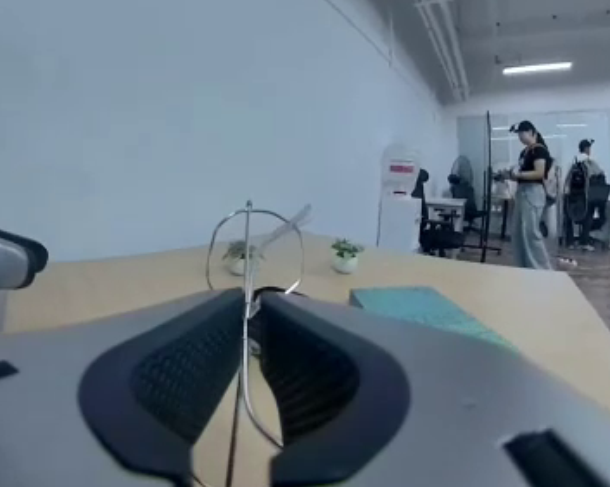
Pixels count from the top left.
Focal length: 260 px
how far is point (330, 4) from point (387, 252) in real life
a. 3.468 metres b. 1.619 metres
b
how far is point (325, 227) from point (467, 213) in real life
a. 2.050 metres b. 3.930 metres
b
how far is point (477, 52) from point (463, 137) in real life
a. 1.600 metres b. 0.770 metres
a
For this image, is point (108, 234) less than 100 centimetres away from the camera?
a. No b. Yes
b
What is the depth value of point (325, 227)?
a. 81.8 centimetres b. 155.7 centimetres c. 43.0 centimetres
b
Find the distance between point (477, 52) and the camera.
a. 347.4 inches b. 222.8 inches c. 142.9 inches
c
